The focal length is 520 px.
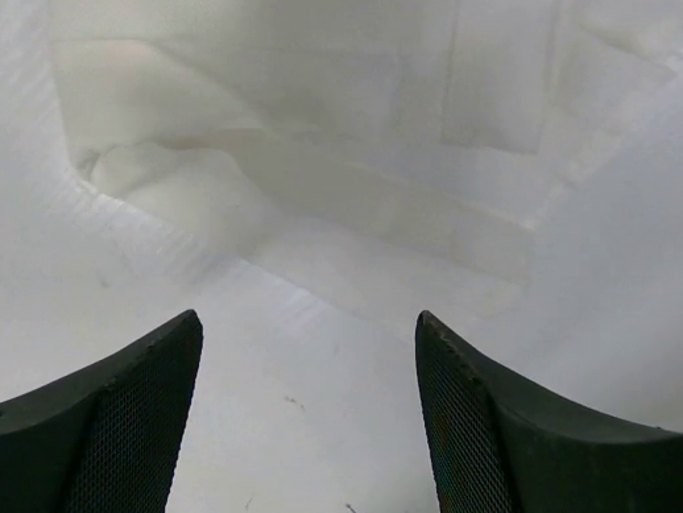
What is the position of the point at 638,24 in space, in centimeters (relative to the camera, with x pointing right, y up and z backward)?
(10.3, 8.0, -18.1)

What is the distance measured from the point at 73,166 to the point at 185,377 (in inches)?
4.39

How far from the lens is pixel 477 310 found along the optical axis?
238mm

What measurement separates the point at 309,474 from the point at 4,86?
0.230 metres

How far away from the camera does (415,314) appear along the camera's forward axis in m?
0.237

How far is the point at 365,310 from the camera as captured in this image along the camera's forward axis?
0.234 metres

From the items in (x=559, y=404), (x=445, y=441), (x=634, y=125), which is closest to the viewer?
(x=559, y=404)

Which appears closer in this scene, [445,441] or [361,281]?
[445,441]

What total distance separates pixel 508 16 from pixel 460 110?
3.4cm

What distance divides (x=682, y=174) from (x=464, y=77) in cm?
10.4

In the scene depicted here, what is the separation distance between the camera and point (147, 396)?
0.103 m

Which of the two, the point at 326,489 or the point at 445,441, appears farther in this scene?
the point at 326,489

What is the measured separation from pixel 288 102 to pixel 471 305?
0.120 meters

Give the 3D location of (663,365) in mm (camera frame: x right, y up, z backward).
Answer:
(162, -55, -262)

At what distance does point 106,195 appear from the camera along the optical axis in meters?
0.202

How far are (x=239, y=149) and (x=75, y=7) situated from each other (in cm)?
7.2

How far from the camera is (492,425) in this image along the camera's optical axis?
0.079 meters

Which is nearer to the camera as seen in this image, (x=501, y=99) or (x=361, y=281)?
(x=501, y=99)

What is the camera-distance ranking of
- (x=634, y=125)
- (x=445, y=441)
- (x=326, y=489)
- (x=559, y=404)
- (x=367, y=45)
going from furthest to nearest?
(x=326, y=489), (x=634, y=125), (x=367, y=45), (x=445, y=441), (x=559, y=404)

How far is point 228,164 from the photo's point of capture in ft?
0.653

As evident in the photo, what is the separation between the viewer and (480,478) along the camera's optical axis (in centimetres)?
8.5

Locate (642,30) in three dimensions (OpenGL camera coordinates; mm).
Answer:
(105, 79, -183)

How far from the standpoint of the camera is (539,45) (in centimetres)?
18.1
